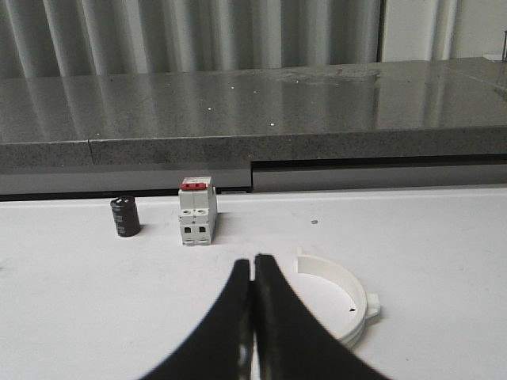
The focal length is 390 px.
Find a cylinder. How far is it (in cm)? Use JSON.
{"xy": [123, 207], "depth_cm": 48.5}
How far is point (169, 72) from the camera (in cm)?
112.6
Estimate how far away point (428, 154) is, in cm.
54.0
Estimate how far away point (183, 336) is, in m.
0.35
